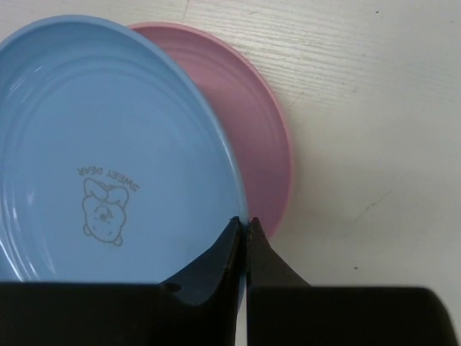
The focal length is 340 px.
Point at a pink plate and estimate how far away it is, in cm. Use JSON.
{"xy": [247, 109], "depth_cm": 26.4}
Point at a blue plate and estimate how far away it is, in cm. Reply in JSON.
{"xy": [113, 183], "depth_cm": 17.3}
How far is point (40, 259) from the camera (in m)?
0.188
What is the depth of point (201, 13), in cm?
26.2
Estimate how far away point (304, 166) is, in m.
0.278
